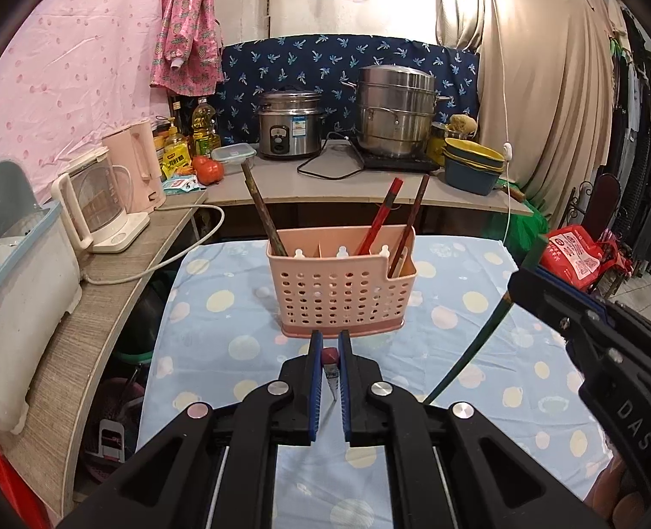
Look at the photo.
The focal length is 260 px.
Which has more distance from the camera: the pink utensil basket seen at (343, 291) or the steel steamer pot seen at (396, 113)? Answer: The steel steamer pot.
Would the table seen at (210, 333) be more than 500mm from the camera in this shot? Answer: No.
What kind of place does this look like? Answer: It looks like a cluttered home kitchen corner with hanging curtains and clothes nearby.
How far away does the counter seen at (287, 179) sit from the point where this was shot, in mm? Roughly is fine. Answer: Approx. 772mm.
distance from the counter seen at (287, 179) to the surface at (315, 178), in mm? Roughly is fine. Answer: Approx. 87mm.
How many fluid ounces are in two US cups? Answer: Two US cups hold 16 US fluid ounces.
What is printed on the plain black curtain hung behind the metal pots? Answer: It's navy, with a light leafy pattern
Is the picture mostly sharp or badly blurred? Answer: Mostly sharp
